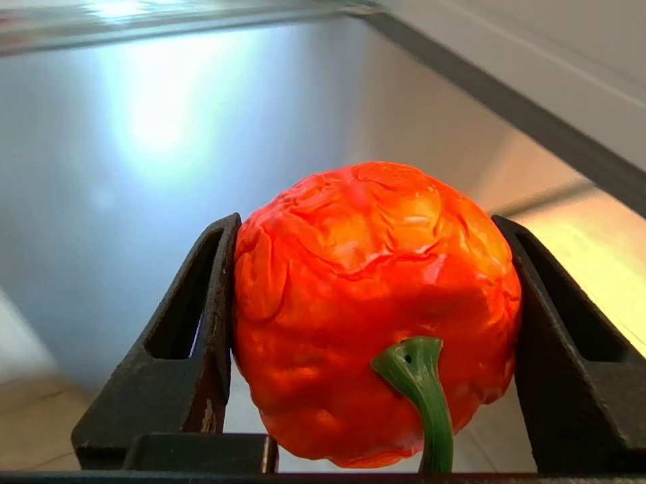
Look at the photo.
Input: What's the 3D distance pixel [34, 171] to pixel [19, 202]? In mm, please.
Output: 52 millimeters
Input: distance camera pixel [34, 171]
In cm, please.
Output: 56.7 centimeters
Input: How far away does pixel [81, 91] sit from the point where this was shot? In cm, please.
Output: 53.2 centimeters
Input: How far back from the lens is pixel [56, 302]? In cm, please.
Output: 71.6 centimeters
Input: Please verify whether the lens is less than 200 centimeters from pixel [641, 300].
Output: yes
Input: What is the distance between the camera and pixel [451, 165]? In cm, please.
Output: 108.6 centimeters
